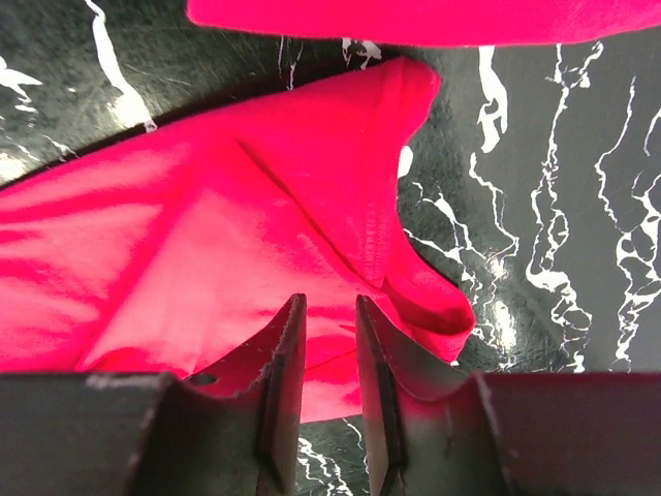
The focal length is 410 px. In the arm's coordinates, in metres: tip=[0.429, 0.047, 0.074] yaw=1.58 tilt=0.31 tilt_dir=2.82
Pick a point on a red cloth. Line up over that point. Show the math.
Red cloth: pixel (150, 252)
Going straight down, the gripper lands at: (319, 236)
Gap right in the picture ≈ -0.082 m
Gap up in the picture ≈ -0.007 m
Picture right, in the arm's axes = (cos(yaw), sin(yaw)) = (cos(1.58), sin(1.58)) = (-0.009, 1.000)
Picture up, in the arm's axes = (-sin(yaw), cos(yaw)) = (-1.000, -0.009)
Move = gap right · picture right + gap up · picture up = -0.082 · (-0.009, 1.000) + (-0.007) · (-1.000, -0.009) = (0.008, -0.082) m
New position = tip + move = (0.429, 0.047) + (0.008, -0.082) = (0.437, -0.035) m
Length of the move = √(0.008² + (-0.082)²) = 0.082 m
Lined up to begin with (within 0.02 m)? 0.082 ≥ 0.02, so no
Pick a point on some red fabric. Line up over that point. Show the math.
Red fabric: pixel (426, 23)
Going straight down, the gripper lands at: (319, 236)
Gap right in the picture ≈ 0.031 m
Gap up in the picture ≈ 0.090 m
Picture right, in the arm's axes = (cos(yaw), sin(yaw)) = (cos(1.58), sin(1.58)) = (-0.009, 1.000)
Picture up, in the arm's axes = (-sin(yaw), cos(yaw)) = (-1.000, -0.009)
Move = gap right · picture right + gap up · picture up = 0.031 · (-0.009, 1.000) + 0.090 · (-1.000, -0.009) = (-0.090, 0.030) m
New position = tip + move = (0.429, 0.047) + (-0.090, 0.030) = (0.339, 0.077) m
Length of the move = √((-0.090)² + 0.030²) = 0.095 m
Lined up to begin with (within 0.02 m)? 0.095 ≥ 0.02, so no
